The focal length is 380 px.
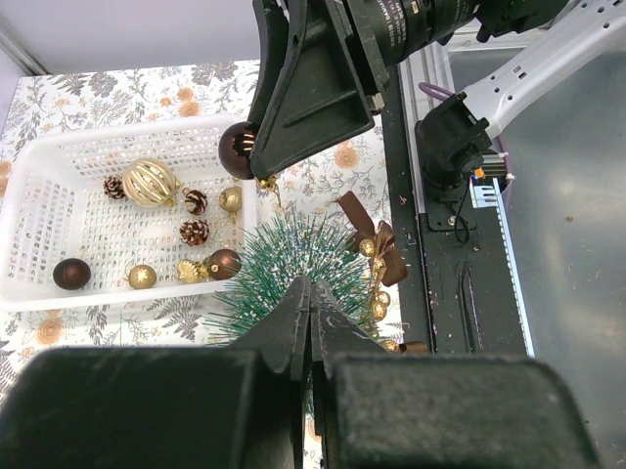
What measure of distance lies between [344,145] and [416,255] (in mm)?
222

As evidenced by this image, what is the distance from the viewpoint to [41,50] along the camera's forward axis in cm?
74.2

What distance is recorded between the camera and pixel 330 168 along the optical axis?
0.635 metres

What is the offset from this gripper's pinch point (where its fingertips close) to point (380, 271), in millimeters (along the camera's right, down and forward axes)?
(54, 7, 149)

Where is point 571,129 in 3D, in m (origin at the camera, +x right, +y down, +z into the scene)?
(0.425, -0.180, 0.623)

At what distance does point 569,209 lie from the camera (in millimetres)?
576

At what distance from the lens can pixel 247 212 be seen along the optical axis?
0.508 metres

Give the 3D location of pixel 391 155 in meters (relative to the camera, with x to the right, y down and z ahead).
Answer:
(0.129, -0.138, 0.638)

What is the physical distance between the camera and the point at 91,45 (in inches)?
28.95

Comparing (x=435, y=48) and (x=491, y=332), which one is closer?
(x=491, y=332)

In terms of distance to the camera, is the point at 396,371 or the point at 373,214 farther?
the point at 373,214

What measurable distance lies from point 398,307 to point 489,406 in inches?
20.88

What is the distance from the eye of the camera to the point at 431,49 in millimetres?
703

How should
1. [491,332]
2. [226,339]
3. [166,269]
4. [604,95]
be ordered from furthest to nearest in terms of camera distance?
[604,95]
[166,269]
[491,332]
[226,339]

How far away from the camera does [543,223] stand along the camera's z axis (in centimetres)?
57.2

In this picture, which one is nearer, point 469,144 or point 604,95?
point 469,144

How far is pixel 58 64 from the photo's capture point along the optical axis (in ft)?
2.543

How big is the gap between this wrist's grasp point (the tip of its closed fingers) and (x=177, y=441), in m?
0.114

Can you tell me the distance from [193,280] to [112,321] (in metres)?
0.140

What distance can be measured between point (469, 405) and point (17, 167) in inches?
27.21

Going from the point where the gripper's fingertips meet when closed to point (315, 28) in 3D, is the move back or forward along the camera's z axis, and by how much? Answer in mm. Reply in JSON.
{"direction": "forward", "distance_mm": 64}

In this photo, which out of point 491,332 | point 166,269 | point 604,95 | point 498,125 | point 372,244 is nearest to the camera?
point 372,244

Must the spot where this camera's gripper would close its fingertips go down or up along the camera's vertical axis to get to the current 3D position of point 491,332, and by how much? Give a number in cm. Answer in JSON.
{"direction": "down", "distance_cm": 11.1}

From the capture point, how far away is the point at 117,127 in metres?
0.560

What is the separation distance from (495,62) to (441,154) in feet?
1.089

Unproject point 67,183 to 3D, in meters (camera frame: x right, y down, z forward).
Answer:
(-0.410, -0.091, 0.629)

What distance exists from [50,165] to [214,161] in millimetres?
249
